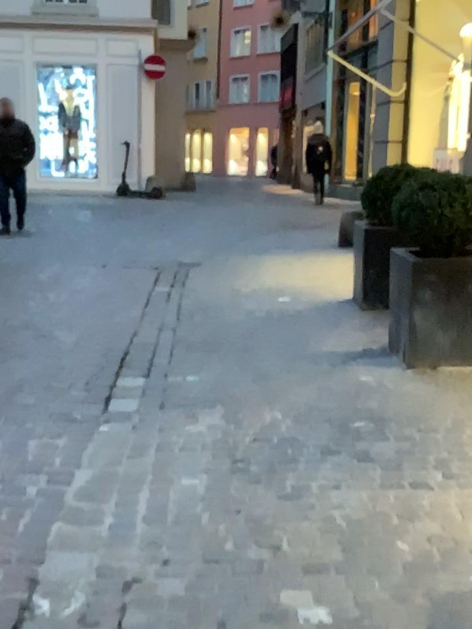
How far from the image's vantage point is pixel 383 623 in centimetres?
264

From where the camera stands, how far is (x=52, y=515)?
3.38 metres

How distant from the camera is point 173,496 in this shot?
11.8 ft

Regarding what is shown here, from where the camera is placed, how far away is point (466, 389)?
4.92 meters

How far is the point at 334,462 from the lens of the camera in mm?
3927

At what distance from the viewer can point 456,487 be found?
12.0ft
